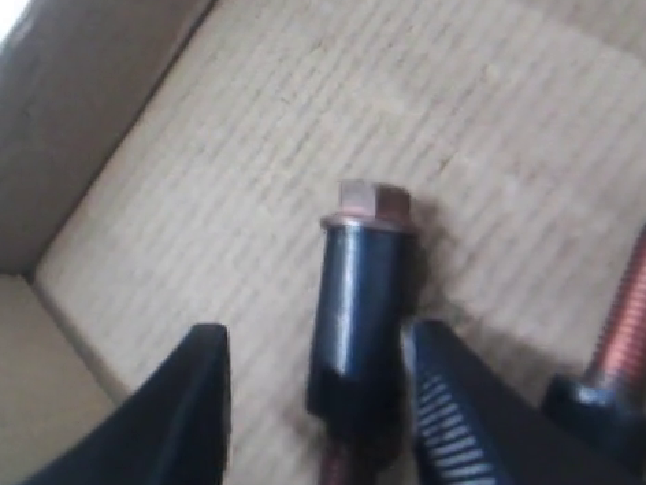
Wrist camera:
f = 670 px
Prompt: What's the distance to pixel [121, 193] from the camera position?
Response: Depth: 6.5in.

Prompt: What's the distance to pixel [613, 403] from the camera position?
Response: Depth: 4.3in.

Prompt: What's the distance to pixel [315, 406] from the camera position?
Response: Depth: 4.8in.

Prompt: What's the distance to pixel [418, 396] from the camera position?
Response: Depth: 4.5in.

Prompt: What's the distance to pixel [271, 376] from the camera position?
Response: Depth: 5.7in.

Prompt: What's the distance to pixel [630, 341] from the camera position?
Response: Depth: 4.4in.

